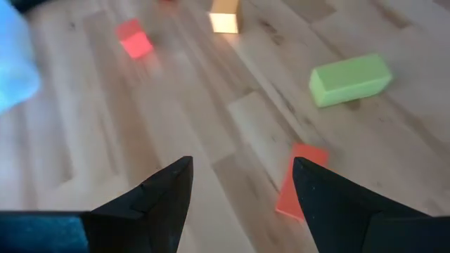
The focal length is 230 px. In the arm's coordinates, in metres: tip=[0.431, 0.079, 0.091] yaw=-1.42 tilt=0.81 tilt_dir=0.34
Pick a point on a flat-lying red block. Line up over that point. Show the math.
Flat-lying red block: pixel (289, 196)
Going straight down, the gripper lands at: (260, 198)
Error right in the image ≈ 0.024 m
Error up in the image ≈ 0.000 m
Image right, in the arm's axes = (cos(yaw), sin(yaw)) = (cos(-1.42), sin(-1.42)) = (0.150, -0.989)
Image up, in the arm's axes = (-sin(yaw), cos(yaw)) = (0.989, 0.150)
Move = error right × image right + error up × image up = 0.024 × (0.150, -0.989) + 0.000 × (0.989, 0.150) = (0.004, -0.024) m
New position = tip + move = (0.431, 0.079) + (0.004, -0.024) = (0.435, 0.055) m
Length of the move = √(0.004² + (-0.024)²) = 0.024 m
Lined up already (within 0.02 m)? 0.024 ≥ 0.02, so no
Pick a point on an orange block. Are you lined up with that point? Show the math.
Orange block: pixel (224, 17)
Going straight down, the gripper lands at: (260, 198)
Error right in the image ≈ -0.027 m
Error up in the image ≈ 0.202 m
Image right, in the arm's axes = (cos(yaw), sin(yaw)) = (cos(-1.42), sin(-1.42)) = (0.150, -0.989)
Image up, in the arm's axes = (-sin(yaw), cos(yaw)) = (0.989, 0.150)
Move = error right × image right + error up × image up = -0.027 × (0.150, -0.989) + 0.202 × (0.989, 0.150) = (0.196, 0.057) m
New position = tip + move = (0.431, 0.079) + (0.196, 0.057) = (0.627, 0.136) m
Length of the move = √(0.196² + 0.057²) = 0.204 m
Lined up (within 0.02 m)? 0.204 ≥ 0.02, so no
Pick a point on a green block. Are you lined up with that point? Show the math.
Green block: pixel (349, 79)
Going straight down, the gripper lands at: (260, 198)
Error right in the image ≈ 0.087 m
Error up in the image ≈ 0.097 m
Image right, in the arm's axes = (cos(yaw), sin(yaw)) = (cos(-1.42), sin(-1.42)) = (0.150, -0.989)
Image up, in the arm's axes = (-sin(yaw), cos(yaw)) = (0.989, 0.150)
Move = error right × image right + error up × image up = 0.087 × (0.150, -0.989) + 0.097 × (0.989, 0.150) = (0.109, -0.071) m
New position = tip + move = (0.431, 0.079) + (0.109, -0.071) = (0.540, 0.008) m
Length of the move = √(0.109² + (-0.071)²) = 0.130 m
Lined up (within 0.02 m)? 0.130 ≥ 0.02, so no
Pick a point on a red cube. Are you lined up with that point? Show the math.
Red cube: pixel (133, 39)
Going straight down, the gripper lands at: (260, 198)
Error right in the image ≈ -0.138 m
Error up in the image ≈ 0.187 m
Image right, in the arm's axes = (cos(yaw), sin(yaw)) = (cos(-1.42), sin(-1.42)) = (0.150, -0.989)
Image up, in the arm's axes = (-sin(yaw), cos(yaw)) = (0.989, 0.150)
Move = error right × image right + error up × image up = -0.138 × (0.150, -0.989) + 0.187 × (0.989, 0.150) = (0.164, 0.165) m
New position = tip + move = (0.431, 0.079) + (0.164, 0.165) = (0.595, 0.244) m
Length of the move = √(0.164² + 0.165²) = 0.233 m
Lined up (within 0.02 m)? 0.233 ≥ 0.02, so no
